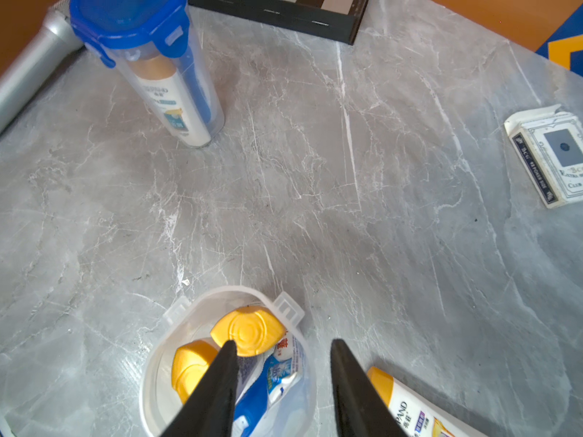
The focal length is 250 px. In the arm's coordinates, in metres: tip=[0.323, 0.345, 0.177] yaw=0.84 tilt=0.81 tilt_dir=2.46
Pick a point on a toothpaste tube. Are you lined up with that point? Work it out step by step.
Toothpaste tube: at (280, 375)
Going straight down, the gripper lands at: (289, 339)
Gap right in the image ≈ -0.006 m
Gap up in the image ≈ -0.022 m
Image right, in the arm's axes = (cos(yaw), sin(yaw)) = (cos(0.84), sin(0.84)) = (0.667, 0.745)
Image up, in the arm's axes = (-sin(yaw), cos(yaw)) = (-0.745, 0.667)
Move = gap right * image right + gap up * image up = -0.006 * (0.667, 0.745) + (-0.022) * (-0.745, 0.667) = (0.012, -0.019) m
New position = tip + move = (0.323, 0.345) + (0.012, -0.019) = (0.335, 0.326) m
Distance to move = sqrt(0.012^2 + (-0.019)^2) = 0.022 m
Lined up (within 0.02 m)? 0.022 >= 0.02, so no
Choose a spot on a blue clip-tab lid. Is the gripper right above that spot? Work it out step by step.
Blue clip-tab lid: at (117, 24)
Going straight down, the gripper lands at: (289, 339)
Gap right in the image ≈ -0.122 m
Gap up in the image ≈ 0.191 m
Image right, in the arm's axes = (cos(yaw), sin(yaw)) = (cos(0.84), sin(0.84)) = (0.667, 0.745)
Image up, in the arm's axes = (-sin(yaw), cos(yaw)) = (-0.745, 0.667)
Move = gap right * image right + gap up * image up = -0.122 * (0.667, 0.745) + 0.191 * (-0.745, 0.667) = (-0.224, 0.037) m
New position = tip + move = (0.323, 0.345) + (-0.224, 0.037) = (0.099, 0.382) m
Distance to move = sqrt((-0.224)^2 + 0.037^2) = 0.227 m
Lined up (within 0.02 m)? 0.227 >= 0.02, so no
